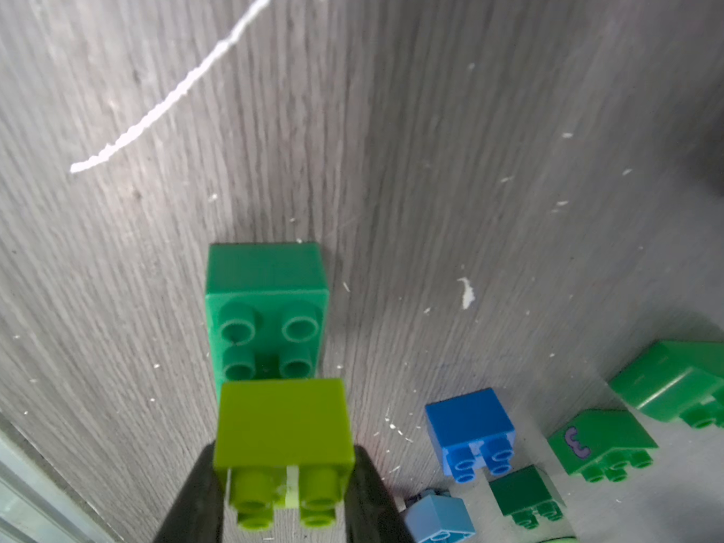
Compute the depth of the green brick at pixel column 266, row 312 in camera coordinates.
about 8.8 cm

Answer this for the image: the spot at column 8, row 389 closer to the camera than the spot at column 300, row 59? Yes or no?
no

If you stretched a string from the spot at column 14, row 212 straight to the green brick at pixel column 266, row 312, how long would it be?
about 6.7 cm

Work out how far the spot at column 122, row 495 is from the camera's viewpoint.
about 17.9 cm

Is the lime brick at pixel column 282, row 435 nearer than 5 cm to the camera or not? Yes or no?
no

How far away does the spot at column 521, row 90 sit from the point where this was shot?
about 9.1 cm

